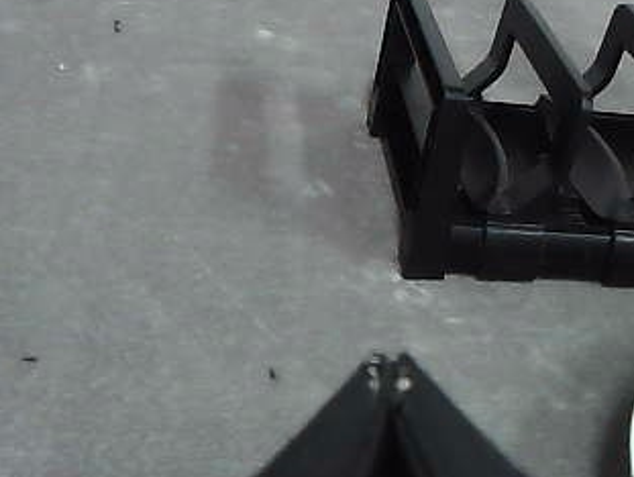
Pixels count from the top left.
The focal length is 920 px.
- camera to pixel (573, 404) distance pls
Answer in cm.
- 30.3 centimetres.
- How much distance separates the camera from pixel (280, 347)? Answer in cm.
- 30.9 centimetres.
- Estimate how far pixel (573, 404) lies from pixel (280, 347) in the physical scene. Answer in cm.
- 9.9 centimetres.
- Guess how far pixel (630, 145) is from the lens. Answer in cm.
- 43.1 centimetres.
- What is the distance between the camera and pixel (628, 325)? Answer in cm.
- 34.0 centimetres.
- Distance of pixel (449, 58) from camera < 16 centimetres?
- No.
